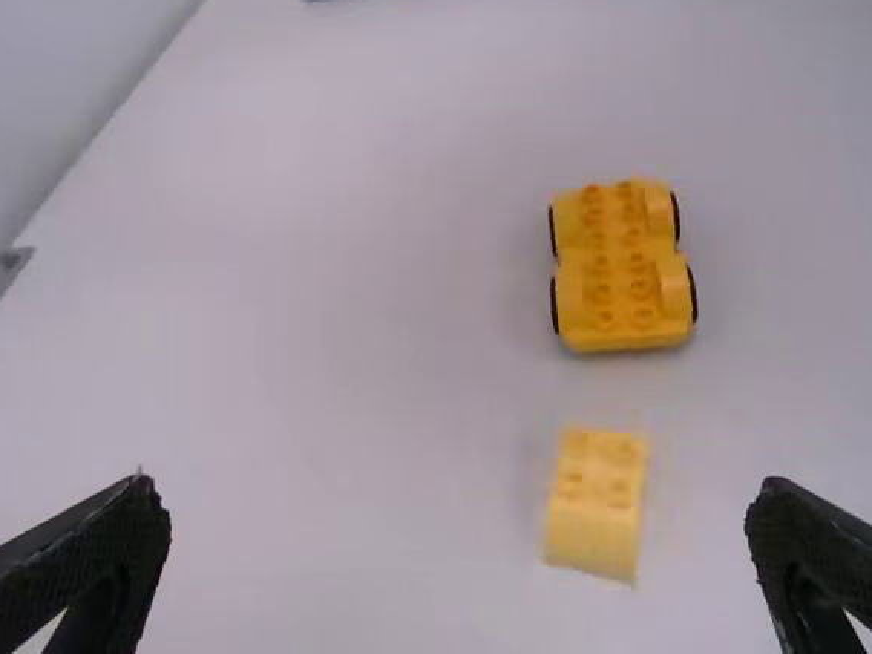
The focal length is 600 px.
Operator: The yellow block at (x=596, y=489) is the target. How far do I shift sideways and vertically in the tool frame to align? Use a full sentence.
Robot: The alignment correction needed for the yellow block at (x=596, y=489) in the tool frame is 5.2cm right and 8.4cm down.
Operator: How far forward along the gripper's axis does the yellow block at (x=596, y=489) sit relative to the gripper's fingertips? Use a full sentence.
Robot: Depth-wise, along the approach, the yellow block at (x=596, y=489) lies in front of the fingers by 9.0cm.
